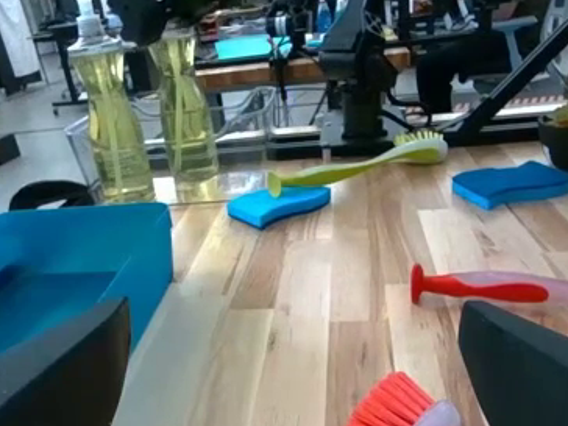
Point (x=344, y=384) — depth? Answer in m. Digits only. 0.313
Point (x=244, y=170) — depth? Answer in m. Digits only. 0.740
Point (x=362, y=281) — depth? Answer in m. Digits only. 0.432
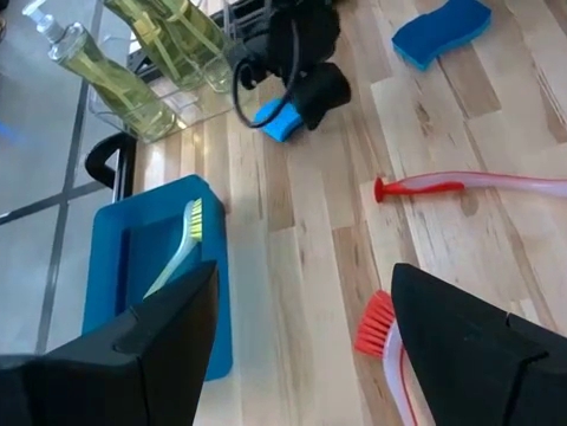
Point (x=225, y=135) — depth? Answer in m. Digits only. 0.601
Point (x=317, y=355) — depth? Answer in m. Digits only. 0.415
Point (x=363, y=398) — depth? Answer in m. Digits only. 0.381
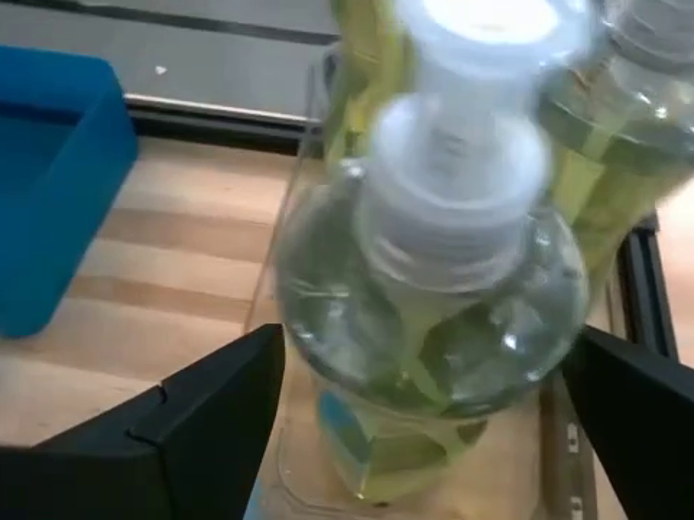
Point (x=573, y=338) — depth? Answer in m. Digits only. 0.094
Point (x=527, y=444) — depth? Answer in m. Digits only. 0.259
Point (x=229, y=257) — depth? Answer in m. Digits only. 0.328
